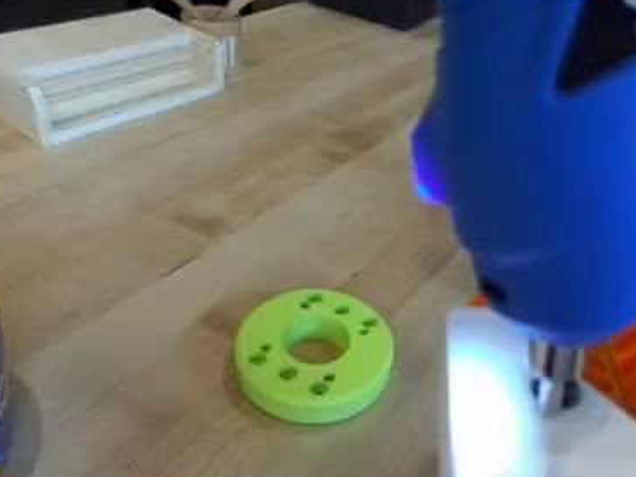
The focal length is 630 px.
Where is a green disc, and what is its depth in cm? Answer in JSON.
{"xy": [311, 393], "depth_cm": 33.5}
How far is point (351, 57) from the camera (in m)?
0.780
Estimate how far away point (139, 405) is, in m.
0.336
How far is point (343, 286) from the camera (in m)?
0.434
